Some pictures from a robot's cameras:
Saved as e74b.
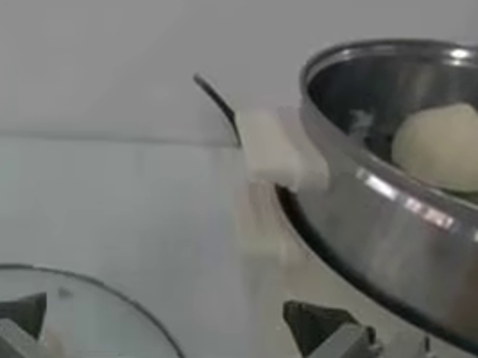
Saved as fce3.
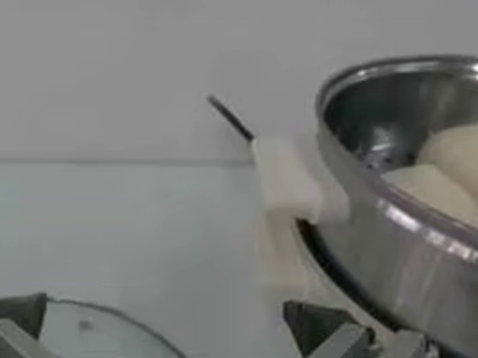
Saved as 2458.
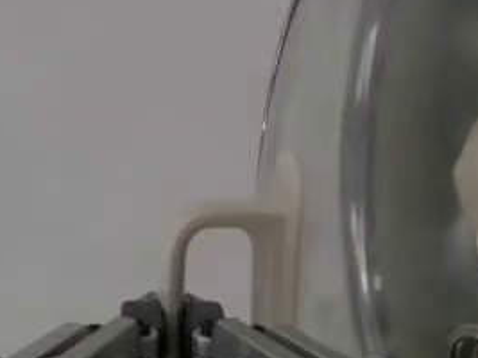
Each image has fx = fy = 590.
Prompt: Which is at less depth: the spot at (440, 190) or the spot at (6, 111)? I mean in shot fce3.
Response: The spot at (440, 190).

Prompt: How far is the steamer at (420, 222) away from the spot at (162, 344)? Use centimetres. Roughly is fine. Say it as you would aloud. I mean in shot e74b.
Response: Twenty-four centimetres.

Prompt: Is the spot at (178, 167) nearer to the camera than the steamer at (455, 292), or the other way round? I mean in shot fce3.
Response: The steamer at (455, 292).

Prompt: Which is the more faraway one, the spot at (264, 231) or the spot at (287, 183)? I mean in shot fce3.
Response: The spot at (264, 231).

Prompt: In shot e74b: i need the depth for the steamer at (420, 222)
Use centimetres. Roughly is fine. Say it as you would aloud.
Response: Thirty centimetres.

